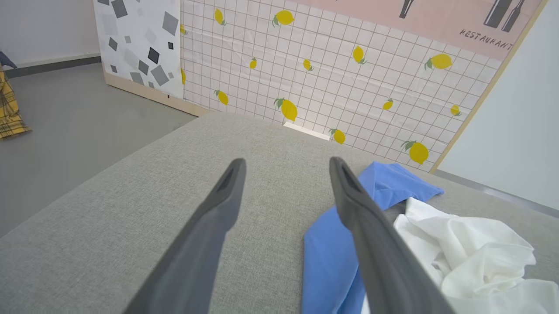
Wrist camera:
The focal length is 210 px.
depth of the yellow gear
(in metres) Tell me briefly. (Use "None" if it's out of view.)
None

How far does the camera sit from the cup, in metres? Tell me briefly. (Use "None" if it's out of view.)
None

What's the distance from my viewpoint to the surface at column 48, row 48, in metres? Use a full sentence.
In this image, the depth of the surface at column 48, row 48 is roughly 1.231 metres.

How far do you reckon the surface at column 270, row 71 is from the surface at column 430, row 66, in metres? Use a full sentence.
From the surface at column 270, row 71 to the surface at column 430, row 66 it is 0.607 metres.

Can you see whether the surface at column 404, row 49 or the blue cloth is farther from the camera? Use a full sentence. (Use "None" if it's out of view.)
From the camera's viewpoint, the farther of the surface at column 404, row 49 and the blue cloth is the surface at column 404, row 49.

